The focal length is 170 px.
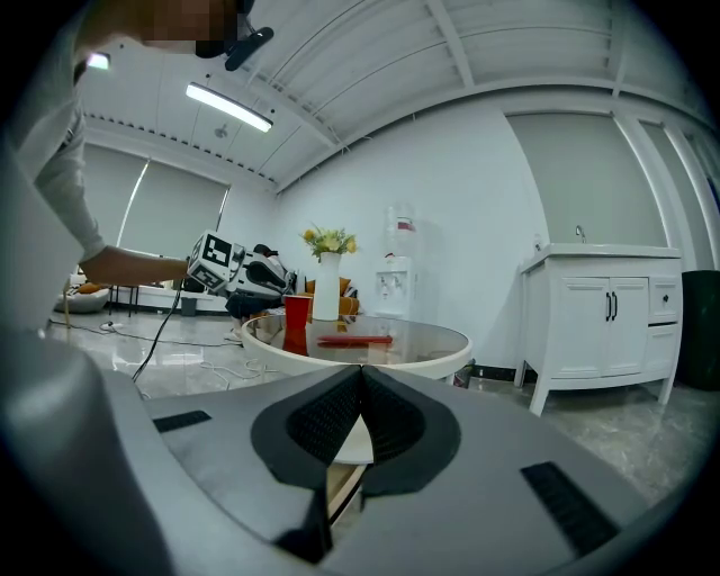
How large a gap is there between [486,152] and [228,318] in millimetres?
4055

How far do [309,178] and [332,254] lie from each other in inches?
114.41

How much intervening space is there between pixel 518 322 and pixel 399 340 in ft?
3.692

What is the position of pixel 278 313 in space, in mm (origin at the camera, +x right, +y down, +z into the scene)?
(-736, 279, 1395)

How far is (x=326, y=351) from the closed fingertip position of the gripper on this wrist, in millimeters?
153

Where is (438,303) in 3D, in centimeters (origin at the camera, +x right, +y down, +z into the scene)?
(59.3, 16.9, 126.1)

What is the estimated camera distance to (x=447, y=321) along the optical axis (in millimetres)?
1200

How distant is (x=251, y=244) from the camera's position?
3.032m

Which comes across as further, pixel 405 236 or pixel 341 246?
pixel 405 236

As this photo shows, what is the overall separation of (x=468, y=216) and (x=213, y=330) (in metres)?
2.922

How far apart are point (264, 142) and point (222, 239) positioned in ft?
10.506

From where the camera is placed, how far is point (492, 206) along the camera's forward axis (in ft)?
3.514

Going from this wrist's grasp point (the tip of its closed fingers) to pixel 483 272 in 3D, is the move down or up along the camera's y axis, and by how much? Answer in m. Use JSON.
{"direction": "up", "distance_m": 0.117}

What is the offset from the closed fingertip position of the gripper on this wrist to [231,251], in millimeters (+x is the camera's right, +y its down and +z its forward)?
(-237, -109, 163)

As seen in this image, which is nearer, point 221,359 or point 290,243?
point 221,359

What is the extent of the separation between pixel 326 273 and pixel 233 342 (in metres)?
1.518

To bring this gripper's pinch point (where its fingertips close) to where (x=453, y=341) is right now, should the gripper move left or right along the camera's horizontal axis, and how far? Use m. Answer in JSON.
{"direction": "right", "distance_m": 0.209}

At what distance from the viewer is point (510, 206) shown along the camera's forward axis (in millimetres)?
985

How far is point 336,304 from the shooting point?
59.4cm

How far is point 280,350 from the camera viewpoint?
0.211 m

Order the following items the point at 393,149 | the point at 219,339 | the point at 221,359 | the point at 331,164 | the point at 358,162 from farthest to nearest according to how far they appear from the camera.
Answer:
1. the point at 331,164
2. the point at 358,162
3. the point at 393,149
4. the point at 219,339
5. the point at 221,359

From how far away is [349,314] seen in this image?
5.134 feet

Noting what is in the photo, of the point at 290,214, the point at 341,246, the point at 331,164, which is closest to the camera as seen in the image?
the point at 341,246

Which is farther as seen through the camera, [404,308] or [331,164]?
[331,164]

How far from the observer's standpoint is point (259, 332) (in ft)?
0.958

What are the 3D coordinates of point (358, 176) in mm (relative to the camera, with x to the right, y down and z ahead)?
(-51, -1360, 1992)

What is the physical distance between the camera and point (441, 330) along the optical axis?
0.479 m
